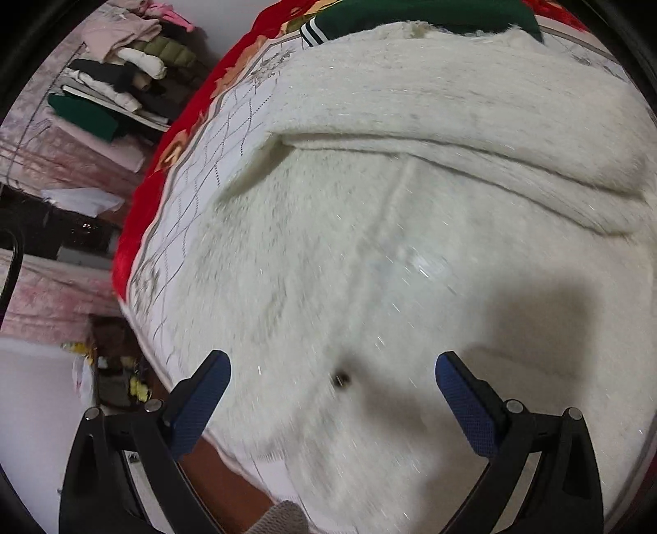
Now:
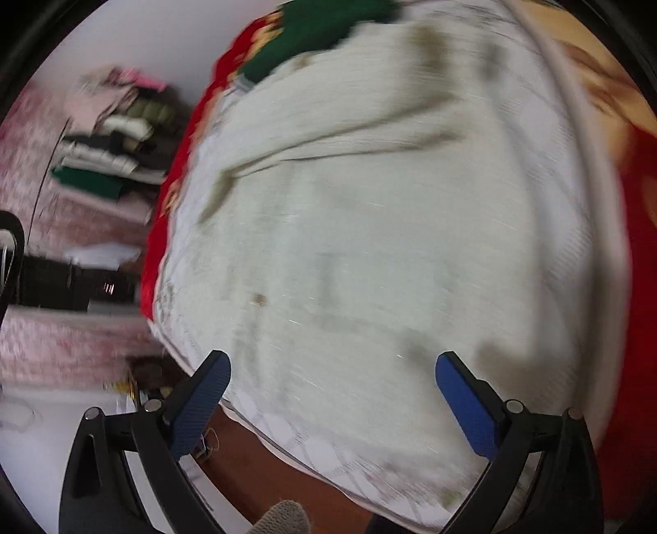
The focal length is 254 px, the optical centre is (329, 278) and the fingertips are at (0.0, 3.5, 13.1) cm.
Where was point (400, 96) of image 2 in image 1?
[619, 171]
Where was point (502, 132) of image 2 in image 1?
out of view
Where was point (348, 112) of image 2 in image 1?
[542, 142]
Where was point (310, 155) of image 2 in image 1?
[461, 167]
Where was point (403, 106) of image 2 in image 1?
[614, 183]
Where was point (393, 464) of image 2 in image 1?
out of view
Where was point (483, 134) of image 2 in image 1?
[648, 248]
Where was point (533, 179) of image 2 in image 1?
out of view
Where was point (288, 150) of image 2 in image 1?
[421, 144]
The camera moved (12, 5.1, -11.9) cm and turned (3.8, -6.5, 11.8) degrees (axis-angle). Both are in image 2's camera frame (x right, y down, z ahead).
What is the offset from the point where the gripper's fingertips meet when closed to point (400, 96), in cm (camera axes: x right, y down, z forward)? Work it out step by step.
Match in image 1: (619, 171)
Lens distortion: too large to triangulate
Estimated depth ~ 18.4 cm
Right of the camera ~ 6.6 cm
Down from the camera ~ -16.8 cm
From the fingertips = (right, down, depth) - fingertips = (6.6, -16.8, 18.4) - (0.0, 3.5, 13.1) = (6.6, -20.3, 5.3) cm
Would the fingertips close on that exact spot? no
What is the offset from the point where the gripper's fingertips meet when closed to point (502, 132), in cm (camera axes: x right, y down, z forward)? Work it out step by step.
Match in image 1: out of view, so can't triangulate
Estimated depth ~ 14.8 cm
Right of the camera ~ 14.5 cm
Down from the camera ~ -12.1 cm
From the fingertips = (right, down, depth) - fingertips = (14.5, -12.1, 14.8) - (0.0, 3.5, 13.1) = (14.5, -15.6, 1.7) cm
Would the fingertips close on that exact spot? no
